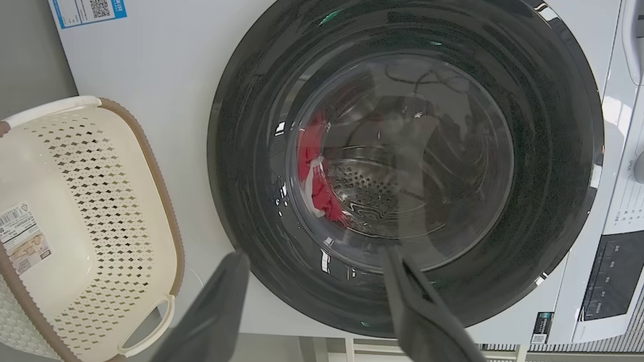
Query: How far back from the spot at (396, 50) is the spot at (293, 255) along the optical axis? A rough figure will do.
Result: Around 0.09m
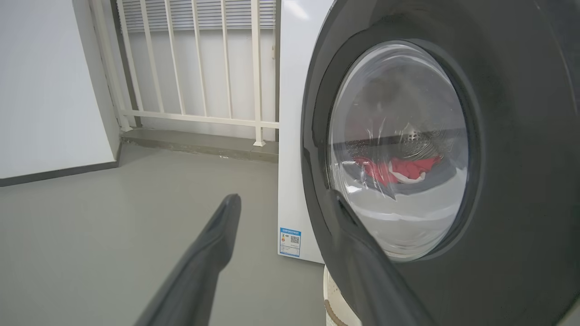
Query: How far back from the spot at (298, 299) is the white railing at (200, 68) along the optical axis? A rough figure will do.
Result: Around 0.59m
